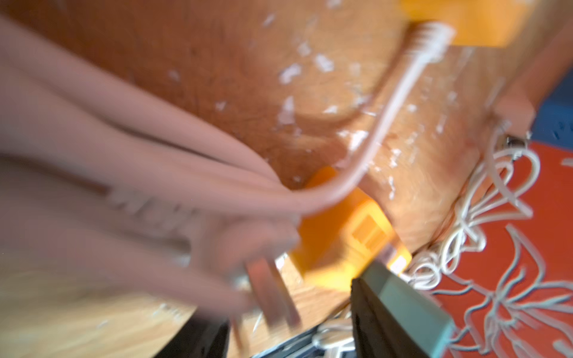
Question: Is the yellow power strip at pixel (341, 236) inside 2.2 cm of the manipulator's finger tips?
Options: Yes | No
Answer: No

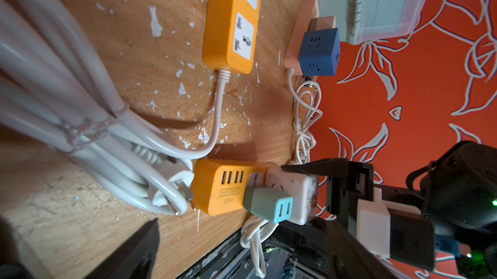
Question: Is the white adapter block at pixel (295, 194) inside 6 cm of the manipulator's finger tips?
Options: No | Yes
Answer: No

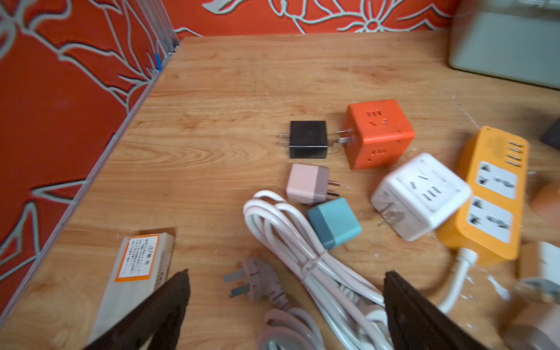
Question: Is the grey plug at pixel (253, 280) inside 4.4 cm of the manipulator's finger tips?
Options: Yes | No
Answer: No

